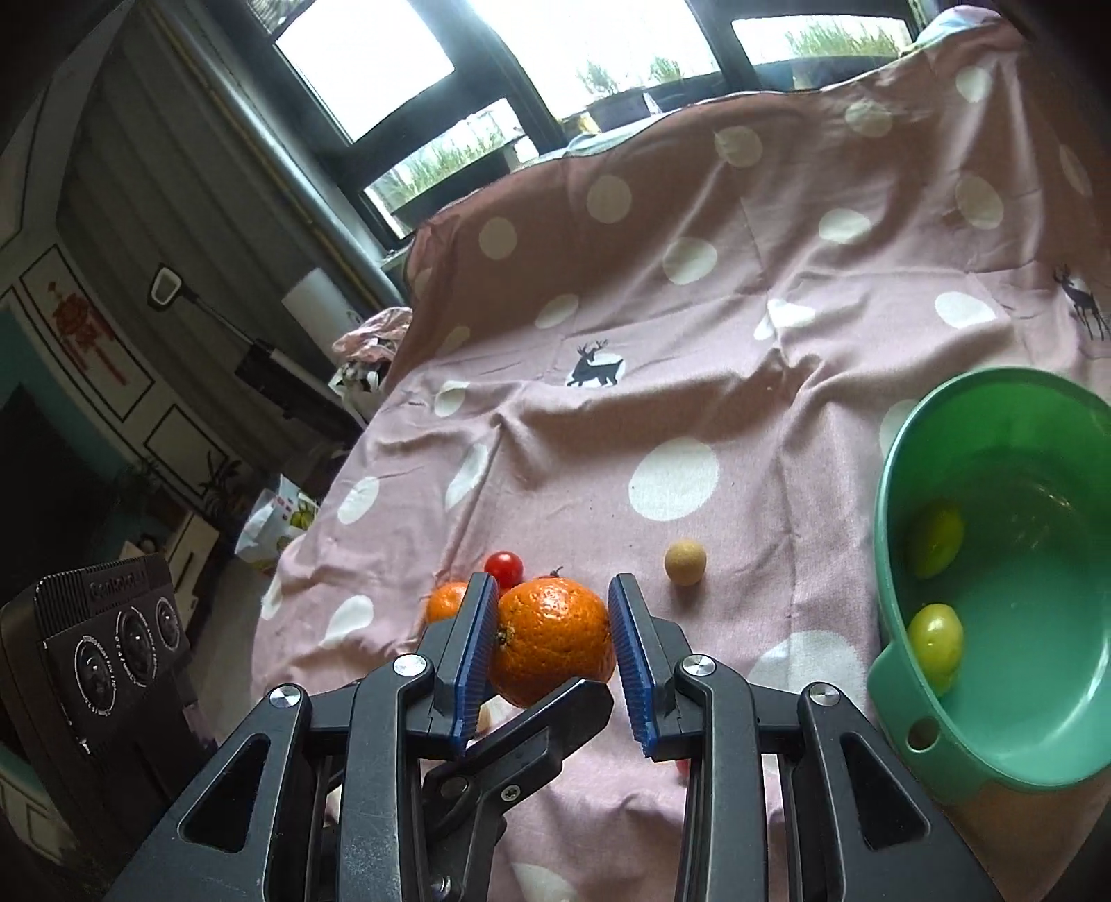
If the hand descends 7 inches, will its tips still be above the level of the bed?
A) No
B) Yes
A) No
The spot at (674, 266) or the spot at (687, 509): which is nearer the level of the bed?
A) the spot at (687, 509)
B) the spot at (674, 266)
A) the spot at (687, 509)
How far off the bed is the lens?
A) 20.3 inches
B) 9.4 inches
B) 9.4 inches
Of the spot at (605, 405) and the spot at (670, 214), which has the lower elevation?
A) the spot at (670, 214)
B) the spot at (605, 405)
B) the spot at (605, 405)
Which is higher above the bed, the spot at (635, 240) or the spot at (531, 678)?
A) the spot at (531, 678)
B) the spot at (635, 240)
A) the spot at (531, 678)
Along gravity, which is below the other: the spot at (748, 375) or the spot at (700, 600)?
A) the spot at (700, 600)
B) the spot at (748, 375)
A) the spot at (700, 600)
